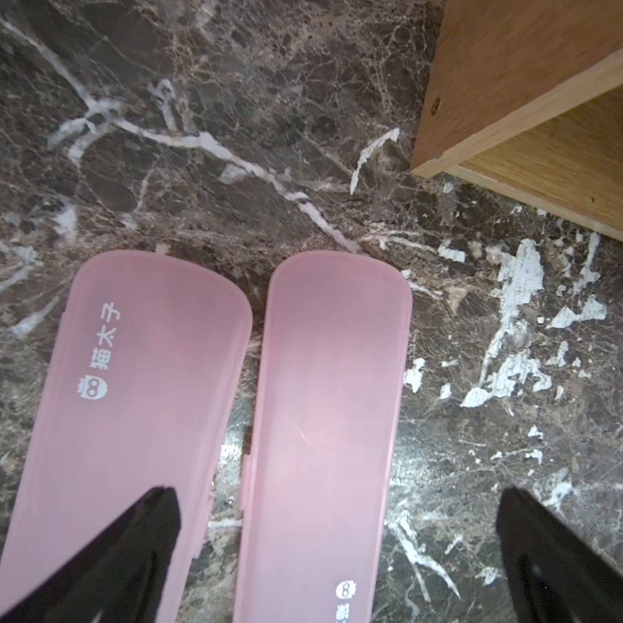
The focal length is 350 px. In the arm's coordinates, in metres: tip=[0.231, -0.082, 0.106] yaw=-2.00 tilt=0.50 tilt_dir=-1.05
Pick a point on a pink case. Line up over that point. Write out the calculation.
Pink case: at (129, 427)
Where the gripper would land: (287, 408)
Error right in the image ≈ -0.068 m
Error up in the image ≈ -0.001 m
Image right, in the arm's axes = (cos(yaw), sin(yaw)) = (cos(-2.00), sin(-2.00)) = (-0.416, -0.909)
Image up, in the arm's axes = (-sin(yaw), cos(yaw)) = (0.909, -0.416)
Move = error right · image right + error up · image up = -0.068 · (-0.416, -0.909) + (-0.001) · (0.909, -0.416) = (0.027, 0.062) m
New position = tip + move = (0.231, -0.082) + (0.027, 0.062) = (0.258, -0.020) m
Distance to move = √(0.027² + 0.062²) = 0.068 m
Lined up to begin with (within 0.02 m)? 0.068 ≥ 0.02, so no
